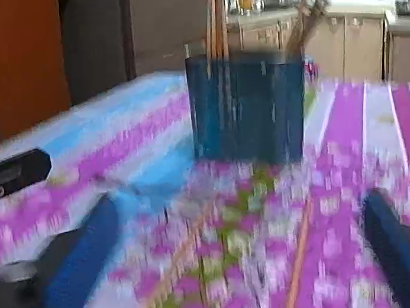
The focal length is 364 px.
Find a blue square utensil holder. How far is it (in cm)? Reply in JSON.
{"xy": [248, 110], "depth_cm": 42.7}
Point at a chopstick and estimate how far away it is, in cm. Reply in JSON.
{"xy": [293, 282], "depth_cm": 25.9}
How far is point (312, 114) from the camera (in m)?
0.62
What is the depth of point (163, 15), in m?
1.21
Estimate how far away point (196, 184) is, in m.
0.41
